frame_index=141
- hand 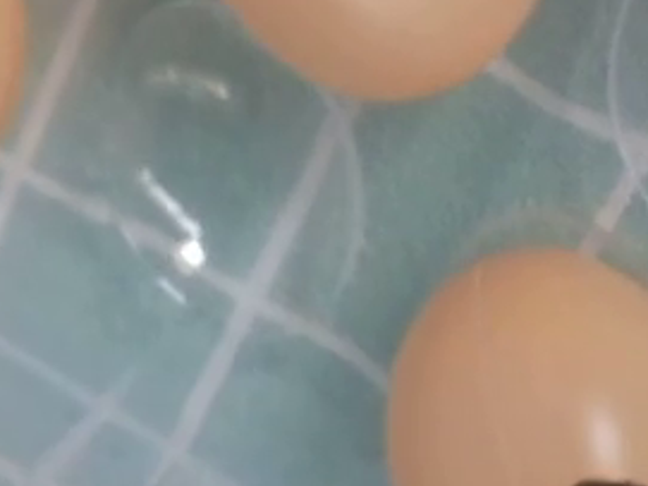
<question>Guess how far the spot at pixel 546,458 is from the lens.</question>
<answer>About 0.162m.</answer>
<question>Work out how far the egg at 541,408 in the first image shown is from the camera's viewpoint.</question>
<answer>About 0.162m.</answer>
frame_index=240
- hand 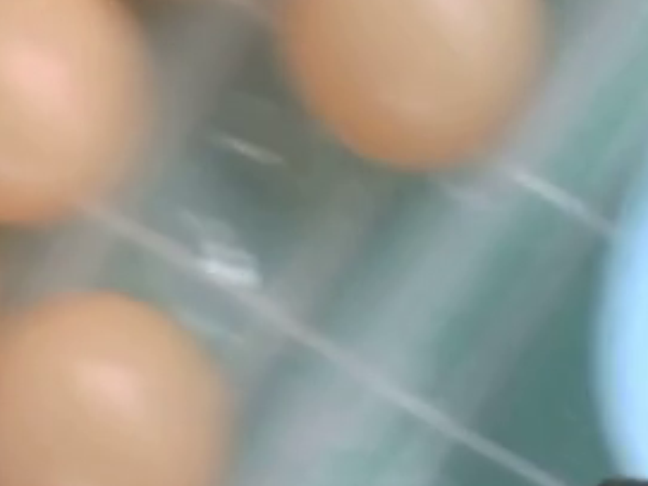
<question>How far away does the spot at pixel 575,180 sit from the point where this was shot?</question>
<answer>About 0.268m.</answer>
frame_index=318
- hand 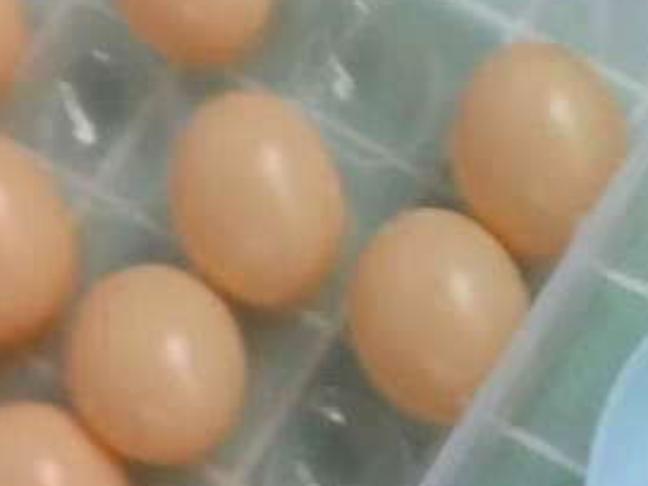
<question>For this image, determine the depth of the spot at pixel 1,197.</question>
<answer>About 0.362m.</answer>
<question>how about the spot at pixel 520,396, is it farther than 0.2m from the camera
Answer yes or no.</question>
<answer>Yes.</answer>
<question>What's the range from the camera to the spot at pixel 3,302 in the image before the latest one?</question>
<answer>About 0.263m.</answer>
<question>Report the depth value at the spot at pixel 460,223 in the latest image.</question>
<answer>About 0.341m.</answer>
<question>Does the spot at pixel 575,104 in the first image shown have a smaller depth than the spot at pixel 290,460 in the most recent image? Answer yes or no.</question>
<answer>Yes.</answer>
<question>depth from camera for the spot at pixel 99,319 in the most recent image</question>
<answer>About 0.346m.</answer>
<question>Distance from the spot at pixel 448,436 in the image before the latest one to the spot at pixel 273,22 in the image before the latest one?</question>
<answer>About 0.084m.</answer>
